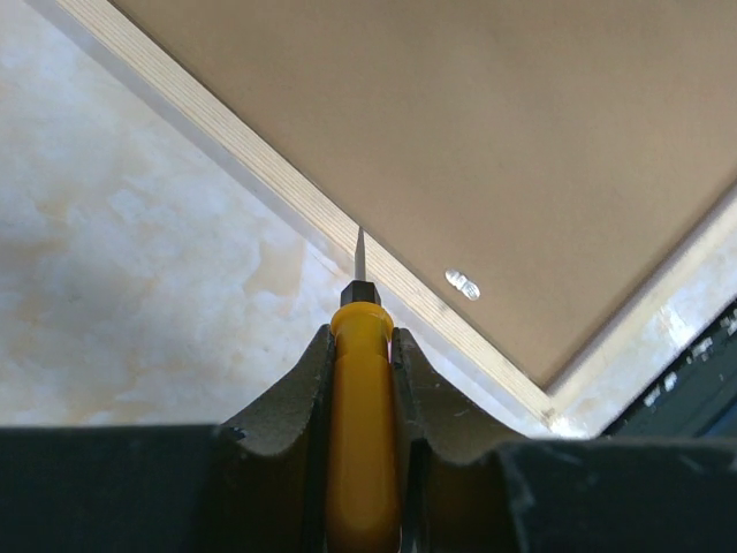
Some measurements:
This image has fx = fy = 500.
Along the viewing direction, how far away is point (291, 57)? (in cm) 23.7 cm.
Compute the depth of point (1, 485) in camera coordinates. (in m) Its depth is about 0.032 m.
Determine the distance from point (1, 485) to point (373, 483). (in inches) Looks like 2.6 in.
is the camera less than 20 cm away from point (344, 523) yes
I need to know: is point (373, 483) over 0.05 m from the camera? yes
